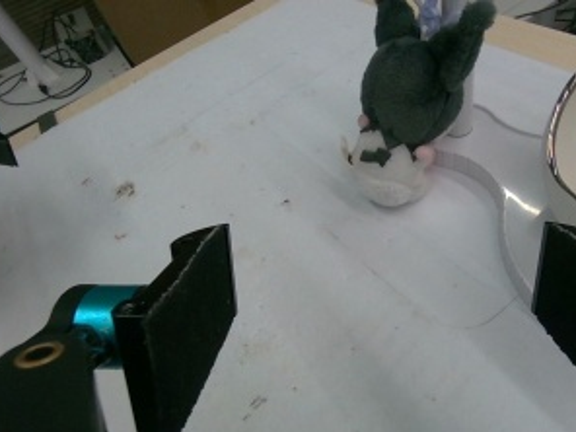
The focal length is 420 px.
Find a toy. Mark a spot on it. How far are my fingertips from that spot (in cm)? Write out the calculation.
Where the fingertips would meet: pixel (373, 257), depth ~ 11.2 cm
Toy: pixel (419, 69), depth ~ 22.7 cm
Ahead = object depth - fingertip depth = 22.7 - 11.2 = 11.5 cm
Right of the fingertips ~ 3.4 cm
Down from the fingertips ~ -9.5 cm
Straight-line distance = sqrt(ahead**2 + right**2 + down**2) = sqrt(11.5**2 + 3.4**2 + (-9.5)**2) = 15.3 cm
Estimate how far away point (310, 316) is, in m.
0.251
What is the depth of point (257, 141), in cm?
37.1
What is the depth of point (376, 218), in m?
0.286
